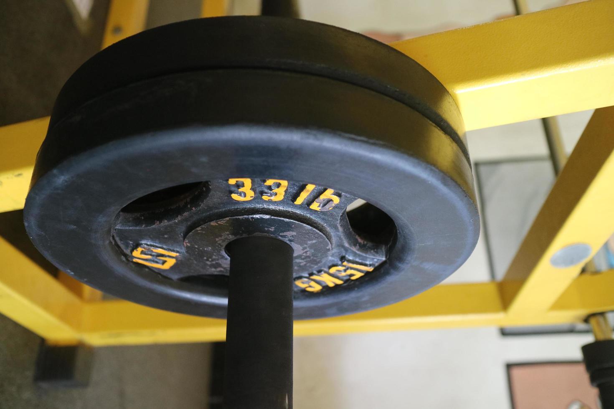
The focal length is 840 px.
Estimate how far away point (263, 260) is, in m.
0.703
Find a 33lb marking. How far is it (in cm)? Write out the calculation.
Location: (280, 194)
Opposite edges: (228, 183), (340, 200)
Size in the image = √((340 − 228)² + (200 − 183)²) = 113 px
Actual size ≈ 9.1 cm
Distance = focal length × actual size ÷ size in the image = 840 × 9.1 ÷ 113 = 67.6 cm
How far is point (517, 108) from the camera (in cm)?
67.2
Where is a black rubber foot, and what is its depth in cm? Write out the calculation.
Location: (64, 366)
Opposite edges: (35, 368), (91, 364)
Size in the image = √((91 − 35)² + (368 − 364)²) = 56 px
Actual size ≈ 7.2 cm
Distance = focal length × actual size ÷ size in the image = 840 × 7.2 ÷ 56 = 108.0 cm
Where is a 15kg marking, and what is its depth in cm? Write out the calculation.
Location: (333, 276)
Opposite edges: (297, 286), (373, 267)
Size in the image = √((373 − 297)² + (286 − 267)²) = 78 px
Actual size ≈ 7.5 cm
Distance = focal length × actual size ÷ size in the image = 840 × 7.5 ÷ 78 = 80.8 cm
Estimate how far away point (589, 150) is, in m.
0.756
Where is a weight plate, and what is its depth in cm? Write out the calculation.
Location: (266, 140)
Opposite edges: (36, 164), (469, 176)
Size in the image = √((469 − 36)² + (176 − 164)²) = 433 px
Actual size ≈ 31.8 cm
Distance = focal length × actual size ÷ size in the image = 840 × 31.8 ÷ 433 = 61.7 cm
